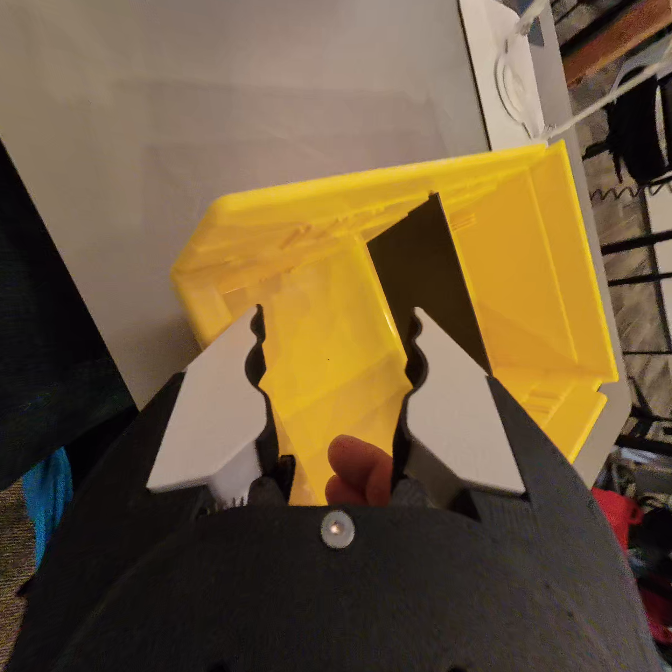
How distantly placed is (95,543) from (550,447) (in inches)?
3.85

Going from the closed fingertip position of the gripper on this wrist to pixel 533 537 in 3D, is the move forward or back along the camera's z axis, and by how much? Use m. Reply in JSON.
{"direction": "back", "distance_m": 0.100}

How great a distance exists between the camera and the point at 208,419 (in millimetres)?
74

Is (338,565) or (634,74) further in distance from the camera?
(634,74)

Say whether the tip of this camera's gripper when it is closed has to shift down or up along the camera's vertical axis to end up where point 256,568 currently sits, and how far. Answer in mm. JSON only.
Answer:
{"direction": "down", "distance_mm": 52}

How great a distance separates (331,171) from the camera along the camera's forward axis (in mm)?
230

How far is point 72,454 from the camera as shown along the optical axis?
1.368 feet

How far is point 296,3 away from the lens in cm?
22.1

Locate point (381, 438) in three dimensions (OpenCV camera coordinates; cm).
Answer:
(3.8, 8.6, 23.7)

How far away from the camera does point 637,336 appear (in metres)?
2.939

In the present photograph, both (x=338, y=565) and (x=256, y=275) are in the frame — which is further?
(x=256, y=275)

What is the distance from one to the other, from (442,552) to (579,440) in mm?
224

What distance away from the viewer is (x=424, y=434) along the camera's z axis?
0.071 metres

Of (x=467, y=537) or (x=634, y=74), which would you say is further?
(x=634, y=74)

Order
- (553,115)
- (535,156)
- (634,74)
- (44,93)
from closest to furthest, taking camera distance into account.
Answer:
1. (44,93)
2. (535,156)
3. (553,115)
4. (634,74)

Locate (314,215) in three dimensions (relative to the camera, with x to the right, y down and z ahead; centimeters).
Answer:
(-0.9, -5.1, 11.9)

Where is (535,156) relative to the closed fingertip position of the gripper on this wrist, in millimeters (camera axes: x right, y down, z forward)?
(155, -124, 66)

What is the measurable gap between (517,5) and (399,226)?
20.01 inches

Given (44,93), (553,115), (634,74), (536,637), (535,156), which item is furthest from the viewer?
(634,74)

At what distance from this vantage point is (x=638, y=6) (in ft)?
5.358

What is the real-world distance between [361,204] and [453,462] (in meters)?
0.114

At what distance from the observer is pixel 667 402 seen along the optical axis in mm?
3411

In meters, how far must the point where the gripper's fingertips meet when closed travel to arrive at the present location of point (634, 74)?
2.133

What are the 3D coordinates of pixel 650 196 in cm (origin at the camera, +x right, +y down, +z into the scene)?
(340.9, -151.6, 305.6)

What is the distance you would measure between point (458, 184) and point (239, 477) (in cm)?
20.5

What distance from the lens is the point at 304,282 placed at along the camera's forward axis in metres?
0.209

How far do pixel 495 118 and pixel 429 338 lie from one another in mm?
414
